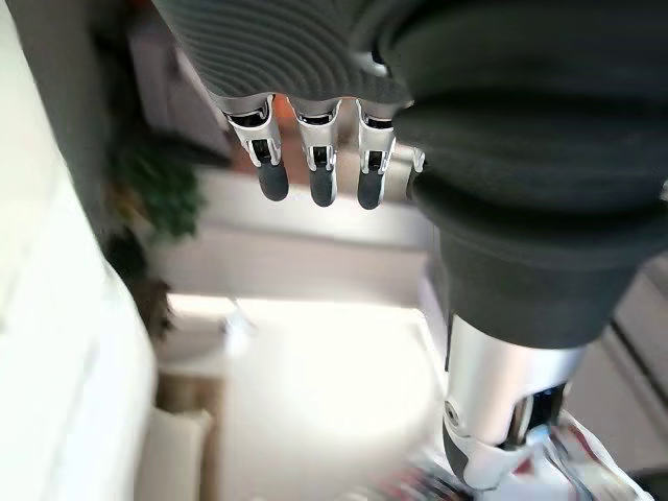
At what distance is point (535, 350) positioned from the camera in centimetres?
7.2

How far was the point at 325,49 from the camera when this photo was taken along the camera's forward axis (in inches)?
2.40

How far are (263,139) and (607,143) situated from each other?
12.9 cm

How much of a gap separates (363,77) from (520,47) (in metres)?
0.03

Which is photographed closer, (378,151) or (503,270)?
(503,270)

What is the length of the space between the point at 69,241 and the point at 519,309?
1082 mm

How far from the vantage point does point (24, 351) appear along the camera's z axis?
2.226 ft

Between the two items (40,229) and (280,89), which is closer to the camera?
(280,89)

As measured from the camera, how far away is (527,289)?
0.214ft

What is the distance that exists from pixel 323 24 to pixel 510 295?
0.204 ft

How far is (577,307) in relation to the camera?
0.213 feet

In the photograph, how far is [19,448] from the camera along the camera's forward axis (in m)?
0.67

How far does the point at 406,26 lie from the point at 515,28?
17 millimetres

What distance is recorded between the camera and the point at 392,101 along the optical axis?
74 millimetres

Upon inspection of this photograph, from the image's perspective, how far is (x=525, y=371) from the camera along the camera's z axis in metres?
0.07

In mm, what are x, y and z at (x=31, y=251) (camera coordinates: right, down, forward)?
(-661, -36, 688)

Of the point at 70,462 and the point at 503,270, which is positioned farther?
the point at 70,462

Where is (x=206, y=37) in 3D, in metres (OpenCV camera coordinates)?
(-0.029, -0.049, 0.068)

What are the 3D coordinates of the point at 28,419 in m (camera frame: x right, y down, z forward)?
(-0.687, 0.331, 0.701)

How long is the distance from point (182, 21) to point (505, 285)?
0.307 feet

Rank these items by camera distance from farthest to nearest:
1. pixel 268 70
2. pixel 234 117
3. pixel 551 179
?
1. pixel 234 117
2. pixel 268 70
3. pixel 551 179

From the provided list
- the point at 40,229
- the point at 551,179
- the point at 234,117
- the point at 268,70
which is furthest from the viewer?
the point at 40,229

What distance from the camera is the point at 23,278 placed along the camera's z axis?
2.184 ft
